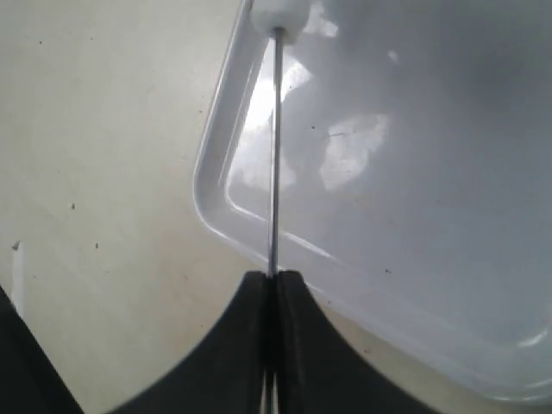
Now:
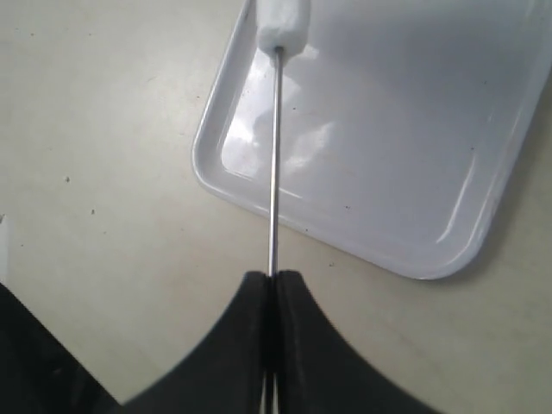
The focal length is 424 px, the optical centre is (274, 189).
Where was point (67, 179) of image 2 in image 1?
[73, 206]
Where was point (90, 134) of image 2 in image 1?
[93, 155]
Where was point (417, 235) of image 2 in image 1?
[494, 328]
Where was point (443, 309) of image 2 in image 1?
out of view
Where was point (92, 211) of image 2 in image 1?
[96, 245]
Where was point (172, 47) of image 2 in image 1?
[173, 50]
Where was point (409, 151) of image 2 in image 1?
[479, 195]
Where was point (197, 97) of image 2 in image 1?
[200, 111]
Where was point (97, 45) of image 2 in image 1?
[99, 51]
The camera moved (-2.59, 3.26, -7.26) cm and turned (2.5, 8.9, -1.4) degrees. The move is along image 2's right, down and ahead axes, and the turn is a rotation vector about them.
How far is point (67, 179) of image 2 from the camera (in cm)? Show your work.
In image 1: (73, 206)
Lens distortion: small
With the camera's turn undone = (73, 206) rotated by (-2.5, -8.9, 1.4) degrees = (-16, 221)
Disparity in x = -16 - 67 = -83 px
Pixels from centre = -16 - 274 = -290 px
Depth = (focal length * move right - pixels from centre * move ahead) / disparity = (424 * (-2.59) - (-290) * (-7.26)) / (-83) = (-1098.16 - 2105.4) / (-83) = -3203.56 / (-83) = 38.6 cm
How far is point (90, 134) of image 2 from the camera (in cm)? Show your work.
In image 1: (93, 155)
Lens distortion: small
With the camera's turn undone = (93, 155) rotated by (-2.5, -8.9, 1.4) degrees = (10, 166)
Disparity in x = 10 - 90 = -80 px
Pixels from centre = 10 - 274 = -264 px
Depth = (focal length * move right - pixels from centre * move ahead) / disparity = (424 * (-2.59) - (-264) * (-7.26)) / (-80) = (-1098.16 - 1916.64) / (-80) = -3014.8 / (-80) = 37.7 cm
